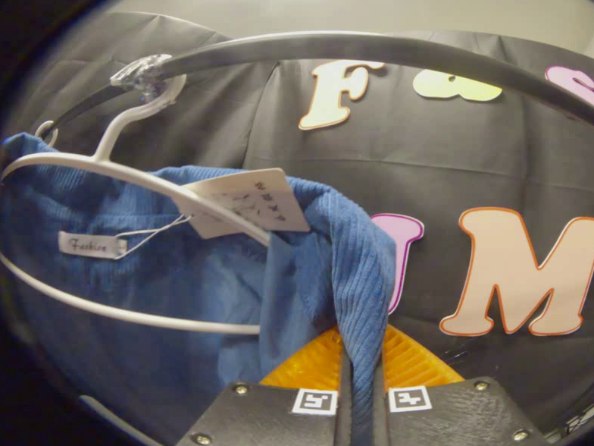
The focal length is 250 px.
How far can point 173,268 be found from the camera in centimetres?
16.3

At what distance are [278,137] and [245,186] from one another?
27.16 inches

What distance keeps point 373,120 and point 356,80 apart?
0.695 ft

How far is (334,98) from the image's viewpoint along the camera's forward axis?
64.4 cm

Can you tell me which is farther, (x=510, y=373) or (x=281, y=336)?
(x=510, y=373)

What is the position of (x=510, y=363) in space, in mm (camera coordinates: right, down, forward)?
(426, 360, 275)

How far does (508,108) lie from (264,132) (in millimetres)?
758

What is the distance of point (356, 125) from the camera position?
22.71 inches

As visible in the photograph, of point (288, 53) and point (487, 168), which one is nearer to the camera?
point (288, 53)

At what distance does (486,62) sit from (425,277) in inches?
17.86

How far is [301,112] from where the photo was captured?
0.71 metres

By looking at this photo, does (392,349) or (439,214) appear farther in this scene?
(439,214)

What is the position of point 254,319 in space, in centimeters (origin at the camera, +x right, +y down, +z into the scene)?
(-3.3, 7.6, 15.9)

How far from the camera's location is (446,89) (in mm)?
433

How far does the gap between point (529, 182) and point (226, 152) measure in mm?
868

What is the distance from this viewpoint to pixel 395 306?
1.497ft

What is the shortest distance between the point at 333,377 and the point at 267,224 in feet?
0.34

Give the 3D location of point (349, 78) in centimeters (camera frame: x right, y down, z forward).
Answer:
(13.3, -52.0, 62.6)

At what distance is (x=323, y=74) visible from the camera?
70.0cm

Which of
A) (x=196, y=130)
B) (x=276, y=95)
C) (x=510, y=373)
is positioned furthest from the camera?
(x=276, y=95)

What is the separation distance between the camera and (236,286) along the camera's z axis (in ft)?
0.54

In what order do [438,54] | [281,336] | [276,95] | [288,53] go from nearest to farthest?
1. [438,54]
2. [288,53]
3. [281,336]
4. [276,95]

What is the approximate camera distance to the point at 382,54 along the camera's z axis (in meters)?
0.08
